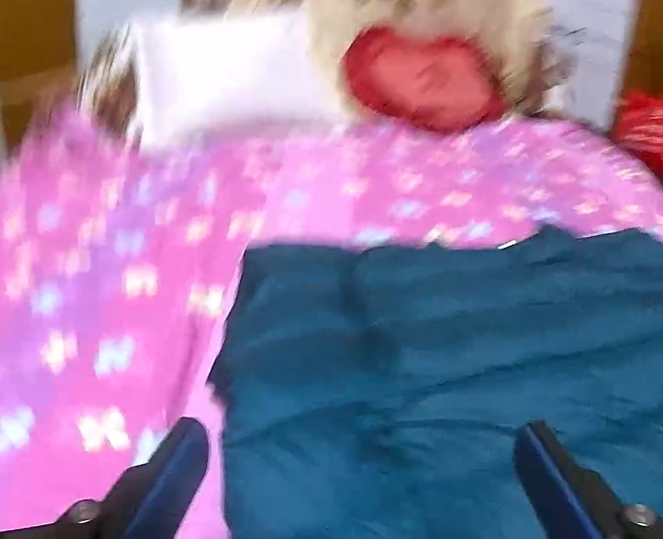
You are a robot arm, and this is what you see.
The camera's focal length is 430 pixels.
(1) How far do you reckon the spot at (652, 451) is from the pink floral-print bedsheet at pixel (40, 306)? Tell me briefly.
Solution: Somewhere around 509 mm.
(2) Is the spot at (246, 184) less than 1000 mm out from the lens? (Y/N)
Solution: Y
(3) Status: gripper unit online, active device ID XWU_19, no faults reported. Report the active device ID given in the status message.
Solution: XWU_19
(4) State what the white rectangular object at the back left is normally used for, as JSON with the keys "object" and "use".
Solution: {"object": "pillow", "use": "resting the head while lying down"}
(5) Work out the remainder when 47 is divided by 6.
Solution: The remainder is 5, because 6 times 7 is 42 and 47 minus 42 is 5.
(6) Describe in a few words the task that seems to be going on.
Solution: Folding or handling a garment
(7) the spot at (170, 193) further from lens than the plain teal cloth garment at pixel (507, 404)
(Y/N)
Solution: Y
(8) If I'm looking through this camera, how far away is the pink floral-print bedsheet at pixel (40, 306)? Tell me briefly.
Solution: Close to 361 mm.
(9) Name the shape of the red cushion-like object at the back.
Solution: Heart-shaped
